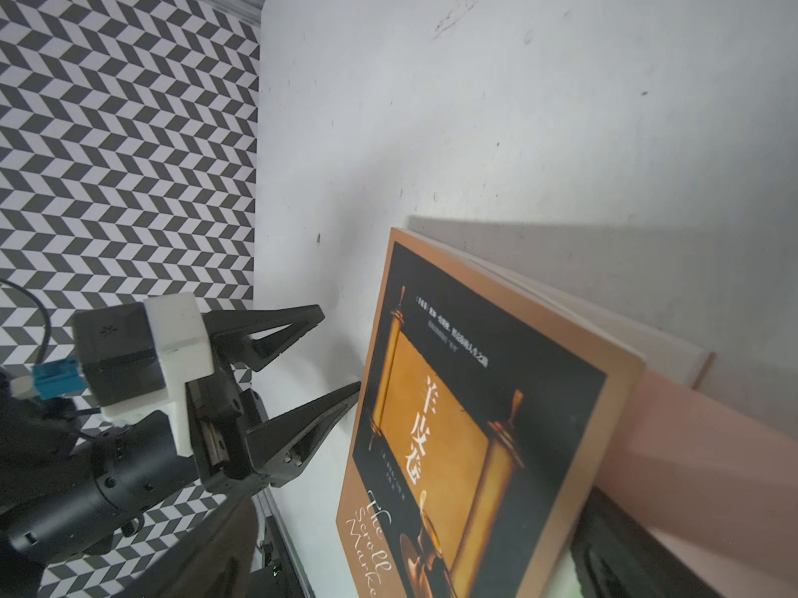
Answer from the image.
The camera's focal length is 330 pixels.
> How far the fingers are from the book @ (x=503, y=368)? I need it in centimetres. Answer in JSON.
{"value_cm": 5.1}
